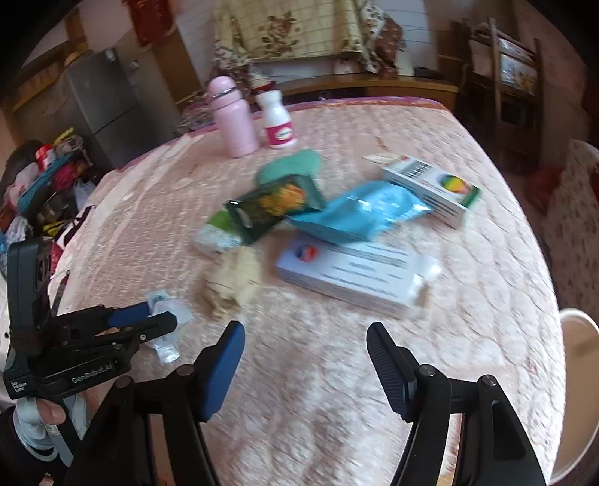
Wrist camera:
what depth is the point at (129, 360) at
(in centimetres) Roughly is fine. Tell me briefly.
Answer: Looks like 11 centimetres.
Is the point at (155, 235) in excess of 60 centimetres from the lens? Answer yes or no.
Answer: no
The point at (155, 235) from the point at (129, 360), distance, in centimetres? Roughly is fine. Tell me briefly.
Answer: About 25 centimetres.
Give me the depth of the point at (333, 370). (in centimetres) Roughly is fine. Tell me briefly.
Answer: About 14 centimetres from the camera.
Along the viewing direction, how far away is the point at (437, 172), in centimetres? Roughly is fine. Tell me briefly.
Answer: The point at (437, 172) sits about 20 centimetres away.
